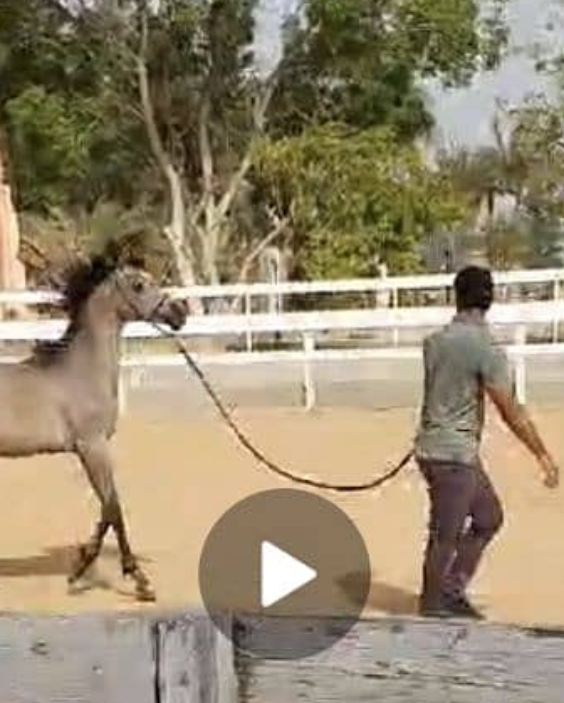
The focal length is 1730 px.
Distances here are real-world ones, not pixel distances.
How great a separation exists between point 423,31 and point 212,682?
23.2 metres

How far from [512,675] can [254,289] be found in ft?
53.4

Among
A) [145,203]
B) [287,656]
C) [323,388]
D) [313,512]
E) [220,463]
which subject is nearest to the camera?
[287,656]

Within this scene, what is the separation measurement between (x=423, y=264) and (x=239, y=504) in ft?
60.0

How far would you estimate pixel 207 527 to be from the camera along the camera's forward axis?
1026cm

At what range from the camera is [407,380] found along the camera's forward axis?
1776cm

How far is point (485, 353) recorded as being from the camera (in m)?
6.43

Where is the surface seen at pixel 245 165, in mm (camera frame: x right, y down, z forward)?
(-532, -2747, 25502)

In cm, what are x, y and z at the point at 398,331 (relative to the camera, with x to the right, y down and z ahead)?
(153, -26, 2272)

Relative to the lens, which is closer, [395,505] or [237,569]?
[237,569]

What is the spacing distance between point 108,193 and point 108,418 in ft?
85.8

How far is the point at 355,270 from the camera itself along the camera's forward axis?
1014 inches

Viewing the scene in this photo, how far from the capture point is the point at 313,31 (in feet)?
83.0

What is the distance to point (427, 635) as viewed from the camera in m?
2.43

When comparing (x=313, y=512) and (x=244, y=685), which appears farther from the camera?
(x=313, y=512)

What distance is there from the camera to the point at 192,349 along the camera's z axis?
67.4 ft

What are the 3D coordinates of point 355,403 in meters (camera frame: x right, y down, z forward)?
(0.70, 0.50, 16.75)

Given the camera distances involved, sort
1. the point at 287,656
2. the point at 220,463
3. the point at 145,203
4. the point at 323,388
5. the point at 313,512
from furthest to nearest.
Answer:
the point at 145,203 → the point at 323,388 → the point at 220,463 → the point at 313,512 → the point at 287,656

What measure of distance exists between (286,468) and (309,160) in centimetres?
1315

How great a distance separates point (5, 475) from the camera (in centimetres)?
1296

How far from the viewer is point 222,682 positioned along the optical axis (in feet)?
8.17

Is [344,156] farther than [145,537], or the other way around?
[344,156]

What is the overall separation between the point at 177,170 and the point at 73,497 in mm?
16513
